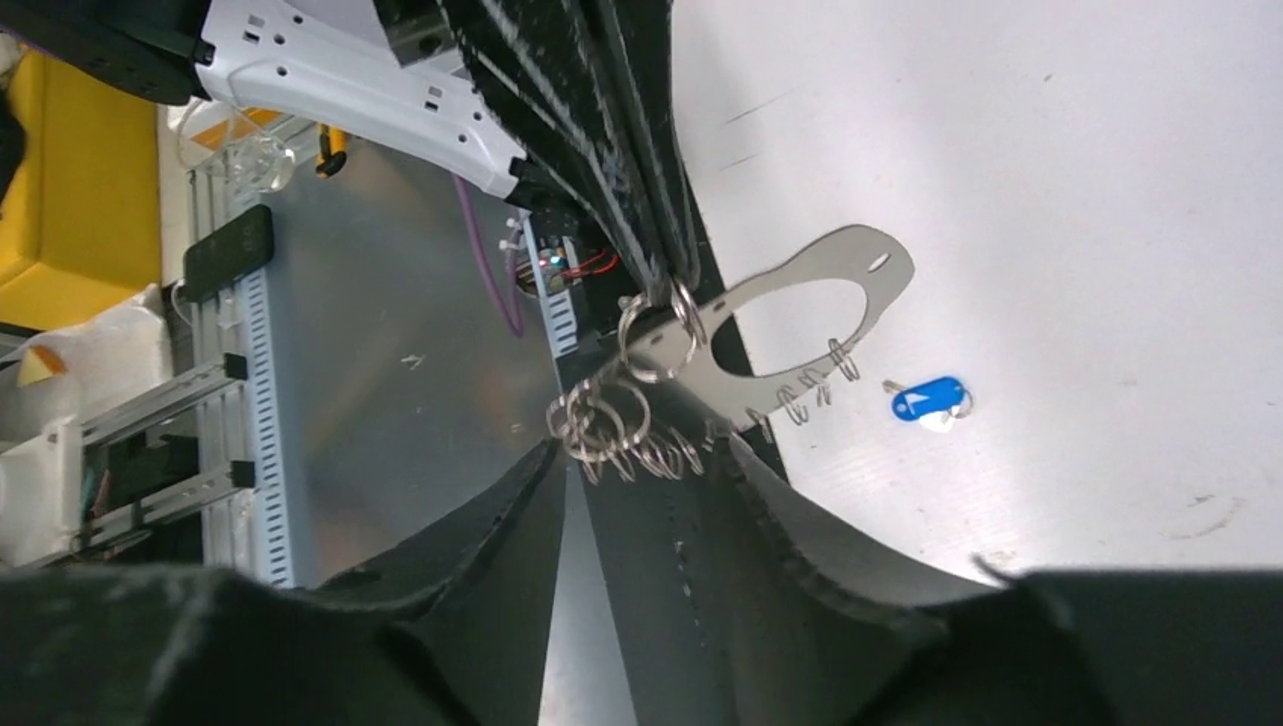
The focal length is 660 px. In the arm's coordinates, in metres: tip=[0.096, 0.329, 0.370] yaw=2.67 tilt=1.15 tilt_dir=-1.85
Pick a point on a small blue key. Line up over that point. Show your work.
Small blue key: at (932, 397)
Spot straight below the gripper: (830, 497)
Offset right in the image ≈ 0.075 m
Offset up in the image ≈ 0.067 m
Image right, in the arm's axes = (cos(yaw), sin(yaw)) = (cos(2.67), sin(2.67)) = (-0.891, 0.454)
Image up, in the arm's axes = (-sin(yaw), cos(yaw)) = (-0.454, -0.891)
Move = offset right × image right + offset up × image up = 0.075 × (-0.891, 0.454) + 0.067 × (-0.454, -0.891) = (-0.097, -0.026) m
Target = tip + move = (0.096, 0.329) + (-0.097, -0.026) = (-0.001, 0.303) m
Length of the move = √((-0.097)² + (-0.026)²) = 0.100 m
Already lined up (within 0.02 m)? 0.100 ≥ 0.02, so no
